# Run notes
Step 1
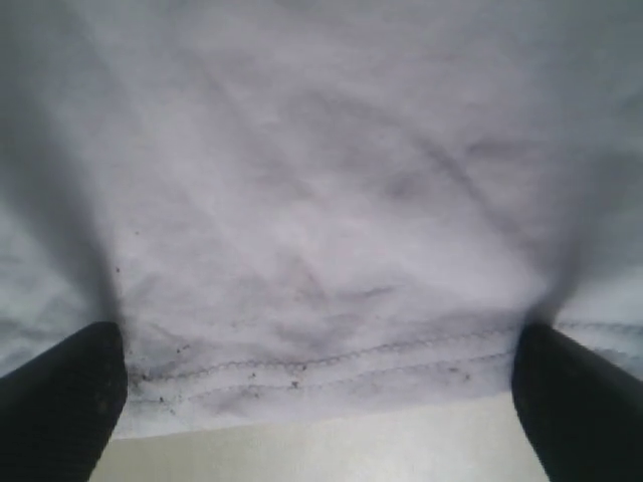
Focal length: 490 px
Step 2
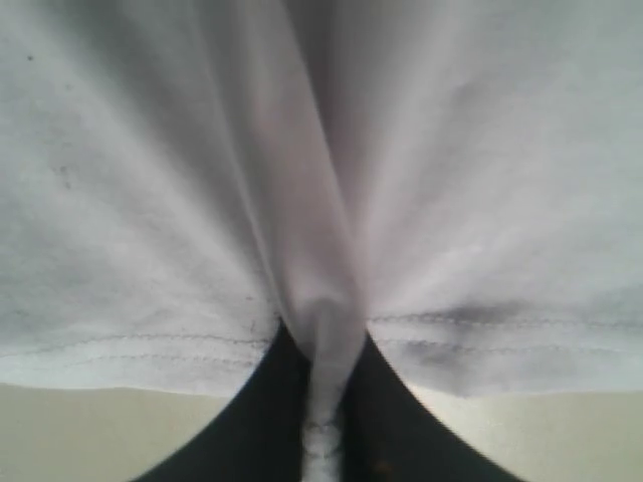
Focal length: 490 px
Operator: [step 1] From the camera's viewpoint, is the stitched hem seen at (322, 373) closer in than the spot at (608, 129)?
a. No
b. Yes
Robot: a
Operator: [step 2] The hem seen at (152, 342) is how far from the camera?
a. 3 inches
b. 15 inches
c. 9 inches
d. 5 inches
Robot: d
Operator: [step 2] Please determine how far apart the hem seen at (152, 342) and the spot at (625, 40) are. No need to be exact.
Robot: 5 inches.
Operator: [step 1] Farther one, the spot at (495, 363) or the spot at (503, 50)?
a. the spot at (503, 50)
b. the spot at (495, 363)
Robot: b
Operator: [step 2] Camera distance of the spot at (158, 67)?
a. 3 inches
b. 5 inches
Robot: a
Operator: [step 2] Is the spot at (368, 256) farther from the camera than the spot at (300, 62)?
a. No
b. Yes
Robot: b
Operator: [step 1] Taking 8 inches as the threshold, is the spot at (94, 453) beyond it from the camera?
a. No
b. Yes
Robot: a
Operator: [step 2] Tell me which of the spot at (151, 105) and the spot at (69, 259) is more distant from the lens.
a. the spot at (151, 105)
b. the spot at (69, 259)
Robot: b
